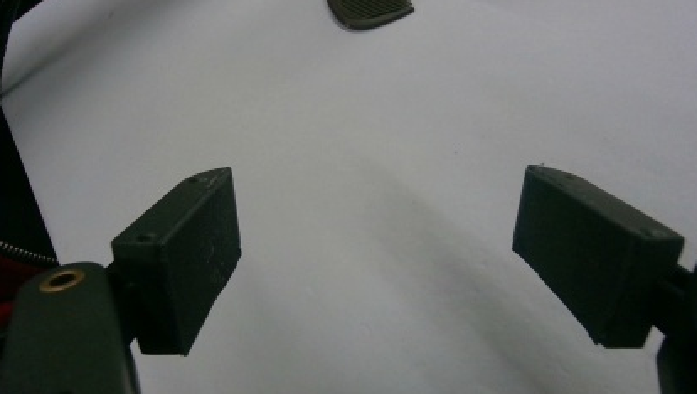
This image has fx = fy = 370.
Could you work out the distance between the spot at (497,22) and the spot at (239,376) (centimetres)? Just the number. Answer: 22.0
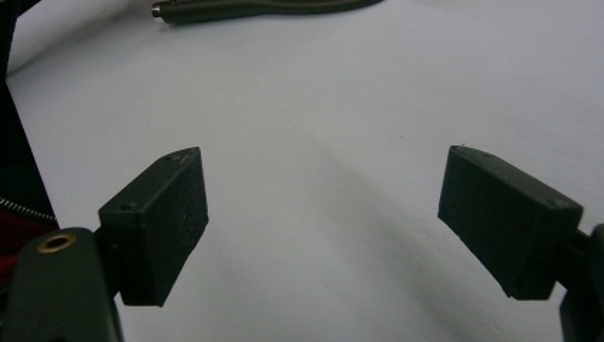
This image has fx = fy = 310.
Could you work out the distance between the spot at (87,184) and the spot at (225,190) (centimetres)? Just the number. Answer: 11.4
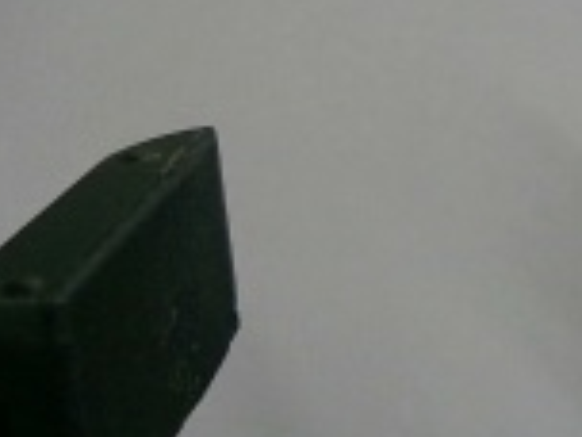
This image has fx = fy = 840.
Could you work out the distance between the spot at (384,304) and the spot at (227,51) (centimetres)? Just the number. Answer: 9.1
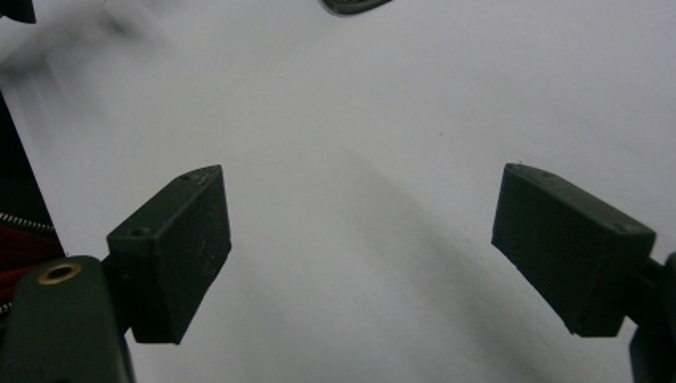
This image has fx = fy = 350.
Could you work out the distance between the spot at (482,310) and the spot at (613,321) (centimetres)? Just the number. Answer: 5.9
